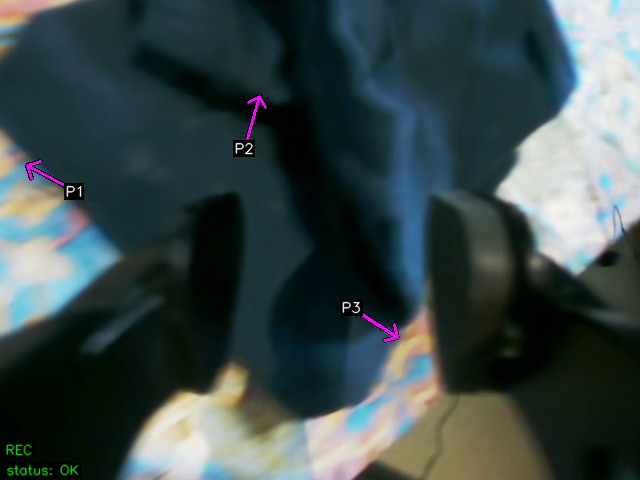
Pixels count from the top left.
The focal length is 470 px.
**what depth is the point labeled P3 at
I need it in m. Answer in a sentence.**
The image puts the point labeled P3 at a depth of 0.221 meters.

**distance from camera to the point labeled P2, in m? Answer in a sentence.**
The camera sees the point labeled P2 at a depth of 0.188 meters.

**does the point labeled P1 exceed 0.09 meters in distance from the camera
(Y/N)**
Y.

